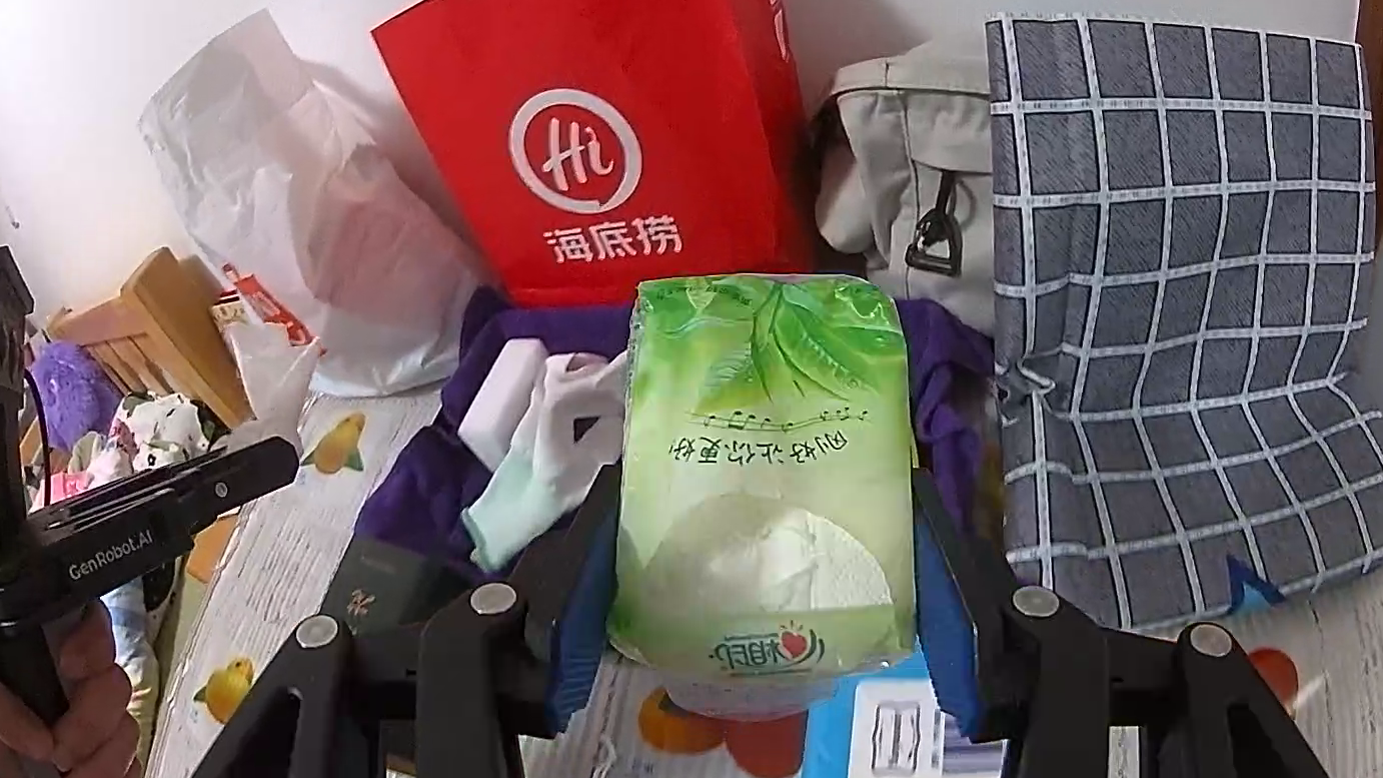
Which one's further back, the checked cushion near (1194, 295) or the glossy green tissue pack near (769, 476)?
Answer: The checked cushion
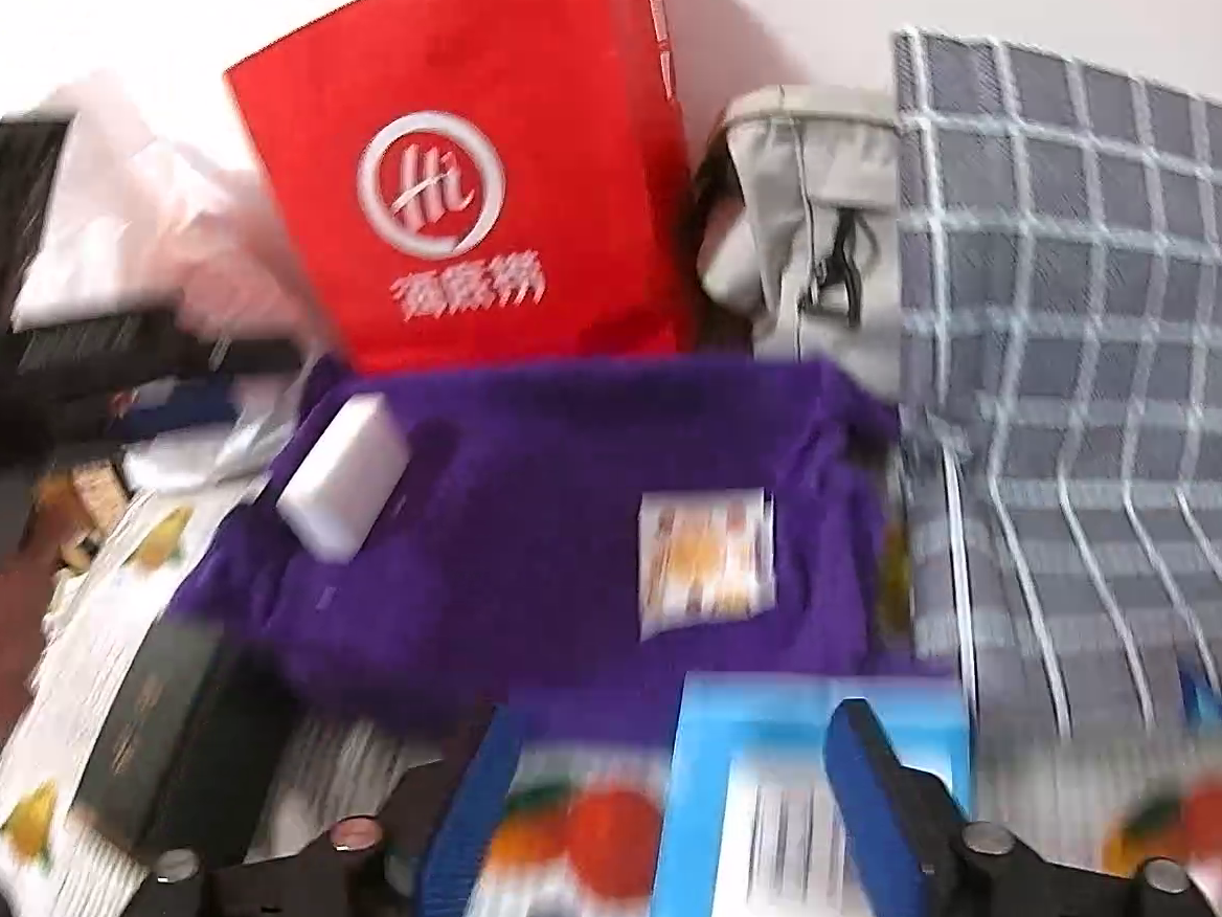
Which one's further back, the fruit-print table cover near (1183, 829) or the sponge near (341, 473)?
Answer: The sponge
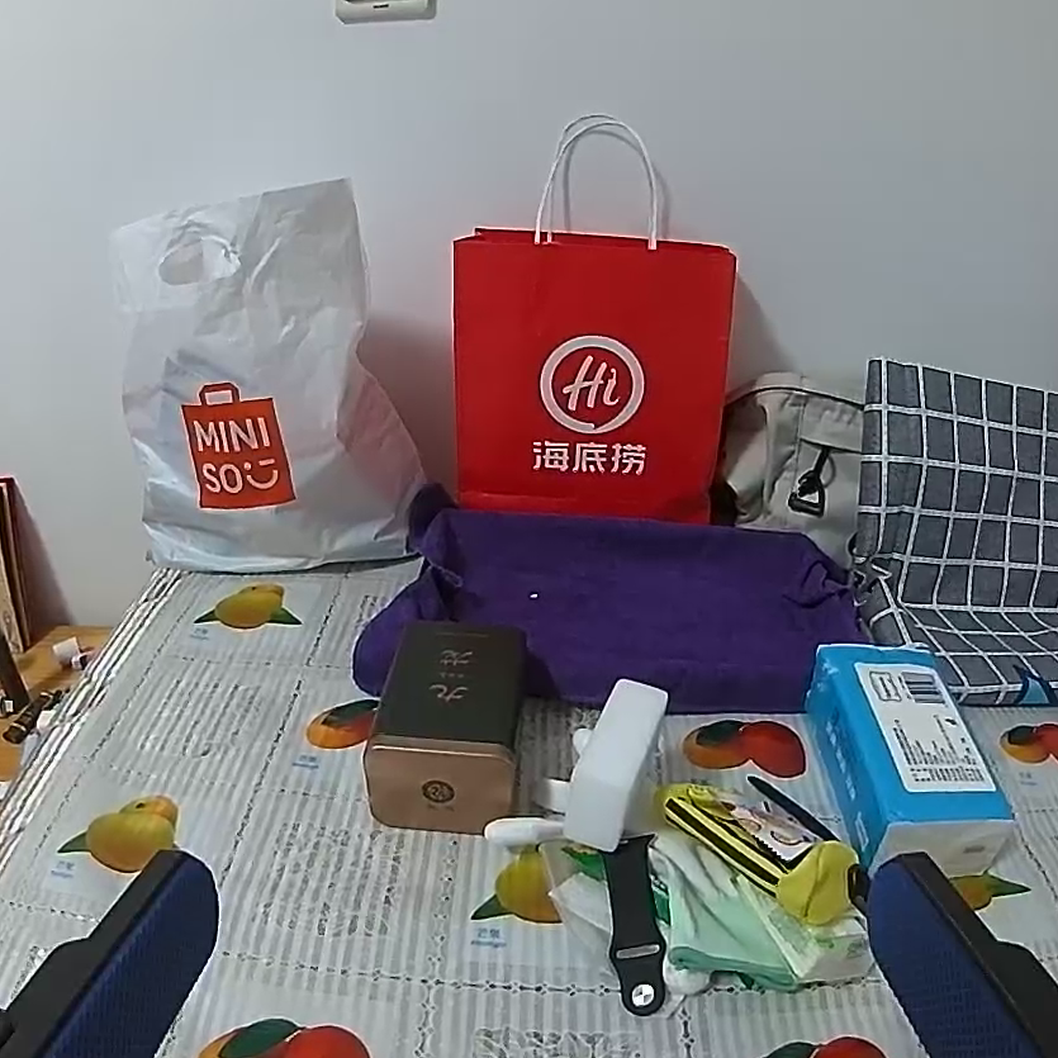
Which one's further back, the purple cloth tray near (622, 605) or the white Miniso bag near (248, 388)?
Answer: The purple cloth tray
